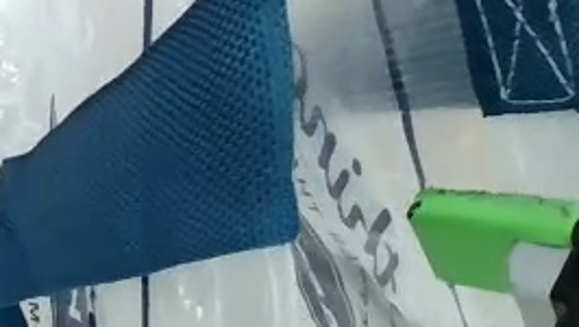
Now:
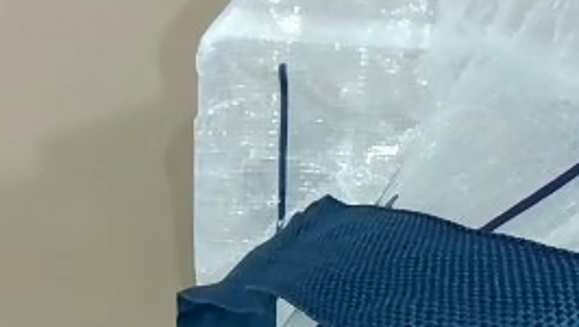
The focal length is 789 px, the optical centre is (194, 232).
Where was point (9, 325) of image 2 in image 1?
out of view
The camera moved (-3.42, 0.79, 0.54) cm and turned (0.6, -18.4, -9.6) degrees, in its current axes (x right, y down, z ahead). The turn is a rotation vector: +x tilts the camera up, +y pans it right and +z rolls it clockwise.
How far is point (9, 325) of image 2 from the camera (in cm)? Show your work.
In image 1: out of view, so can't triangulate
Depth ≈ 32.8 cm
